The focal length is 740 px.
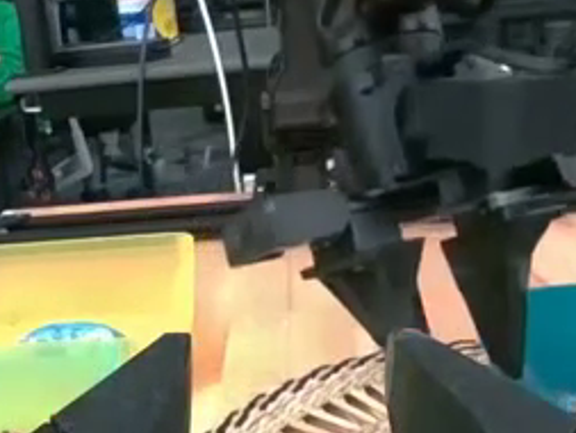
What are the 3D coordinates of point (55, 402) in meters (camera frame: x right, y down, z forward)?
(-0.135, 0.108, 0.416)

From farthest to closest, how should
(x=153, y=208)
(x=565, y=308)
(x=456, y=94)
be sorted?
1. (x=153, y=208)
2. (x=565, y=308)
3. (x=456, y=94)

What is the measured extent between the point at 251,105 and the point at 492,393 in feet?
3.207

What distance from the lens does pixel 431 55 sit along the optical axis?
0.313m

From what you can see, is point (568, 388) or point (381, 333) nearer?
point (381, 333)

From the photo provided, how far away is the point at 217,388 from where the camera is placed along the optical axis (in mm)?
484

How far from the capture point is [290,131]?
2.353 ft

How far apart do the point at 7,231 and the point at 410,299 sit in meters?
0.620

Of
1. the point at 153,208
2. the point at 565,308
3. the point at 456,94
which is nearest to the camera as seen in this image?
the point at 456,94

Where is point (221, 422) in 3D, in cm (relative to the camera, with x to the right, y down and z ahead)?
(-4.0, 12.4, 43.9)

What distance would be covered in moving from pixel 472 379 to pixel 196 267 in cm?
61.4

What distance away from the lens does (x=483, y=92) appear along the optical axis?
11.37 inches

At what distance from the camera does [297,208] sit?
286 mm

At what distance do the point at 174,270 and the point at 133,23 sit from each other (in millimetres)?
943

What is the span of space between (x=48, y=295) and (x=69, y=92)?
0.580 meters

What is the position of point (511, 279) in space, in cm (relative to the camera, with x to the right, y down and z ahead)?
(10.0, 2.9, 34.2)

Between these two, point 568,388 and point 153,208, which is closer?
point 568,388

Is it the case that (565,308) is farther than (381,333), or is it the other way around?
(565,308)

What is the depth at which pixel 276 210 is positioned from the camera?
0.282 m

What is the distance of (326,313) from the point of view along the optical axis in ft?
1.906

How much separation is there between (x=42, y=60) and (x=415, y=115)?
3.238ft

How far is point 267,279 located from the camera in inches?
25.91

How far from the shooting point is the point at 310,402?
1.467 ft
